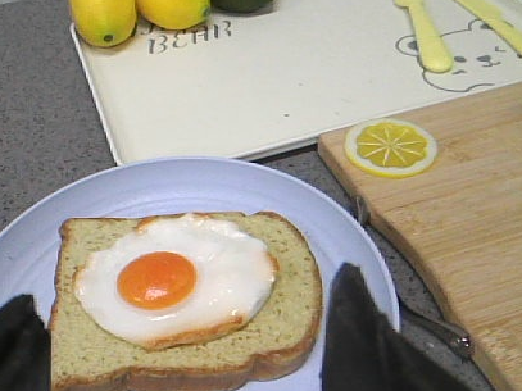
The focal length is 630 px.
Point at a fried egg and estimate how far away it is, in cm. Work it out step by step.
Location: (185, 278)
Edge pixels: (75, 297), (276, 262)
Size in pixels = sqrt((276 - 75)^2 + (297 - 262)^2) = 204 px
Actual size ≈ 10.5 cm
Depth = focal length * actual size / size in pixels = 630 * 10.5 / 204 = 32.4 cm
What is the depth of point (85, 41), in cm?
58.3
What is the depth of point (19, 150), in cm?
47.7
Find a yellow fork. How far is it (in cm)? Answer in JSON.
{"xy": [435, 58], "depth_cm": 50.0}
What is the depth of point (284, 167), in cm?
43.5
